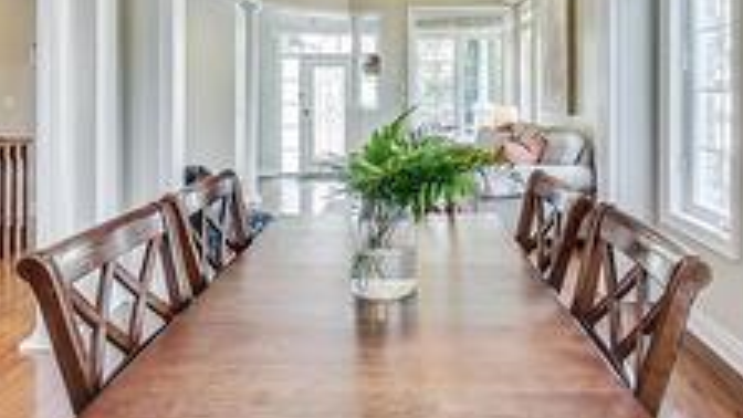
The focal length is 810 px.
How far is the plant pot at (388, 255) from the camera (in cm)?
186.1
